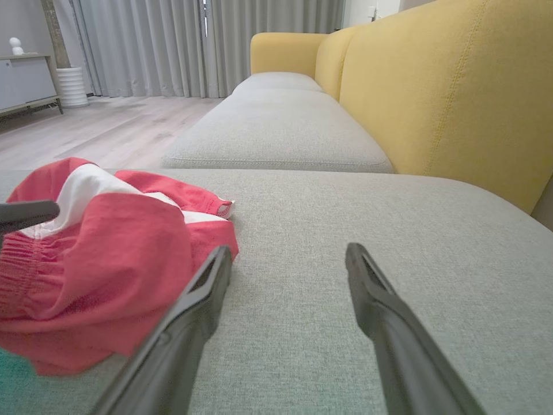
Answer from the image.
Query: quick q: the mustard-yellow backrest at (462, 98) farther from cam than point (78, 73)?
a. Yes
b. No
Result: b. No
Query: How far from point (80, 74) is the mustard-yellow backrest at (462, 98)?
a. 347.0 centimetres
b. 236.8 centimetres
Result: a. 347.0 centimetres
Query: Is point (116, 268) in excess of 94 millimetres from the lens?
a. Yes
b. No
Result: a. Yes
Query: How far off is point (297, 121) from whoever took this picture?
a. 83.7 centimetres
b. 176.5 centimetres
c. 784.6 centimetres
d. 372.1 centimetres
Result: a. 83.7 centimetres
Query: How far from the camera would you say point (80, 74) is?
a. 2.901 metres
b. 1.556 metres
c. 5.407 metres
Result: a. 2.901 metres
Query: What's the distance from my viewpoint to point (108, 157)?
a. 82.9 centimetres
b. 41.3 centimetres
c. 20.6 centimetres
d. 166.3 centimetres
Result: d. 166.3 centimetres
